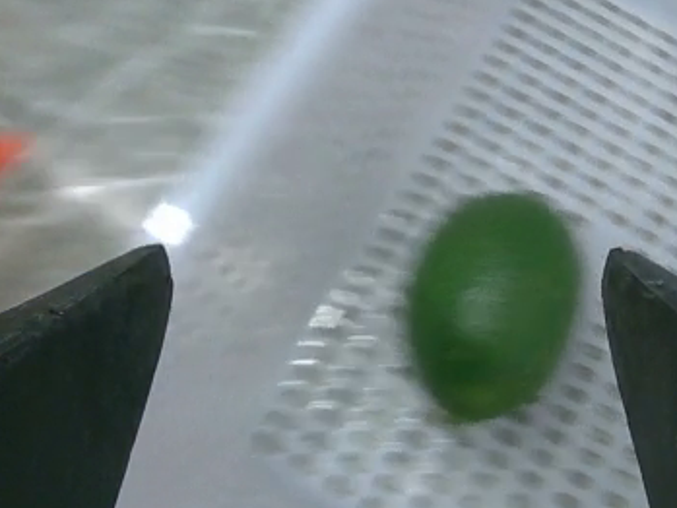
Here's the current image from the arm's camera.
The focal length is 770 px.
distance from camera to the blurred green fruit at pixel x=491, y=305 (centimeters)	26.3
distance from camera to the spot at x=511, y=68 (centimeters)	34.2
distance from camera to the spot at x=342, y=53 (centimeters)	24.3
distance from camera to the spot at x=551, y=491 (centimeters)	30.3
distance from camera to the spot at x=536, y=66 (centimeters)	34.3
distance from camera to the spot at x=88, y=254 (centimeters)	32.6
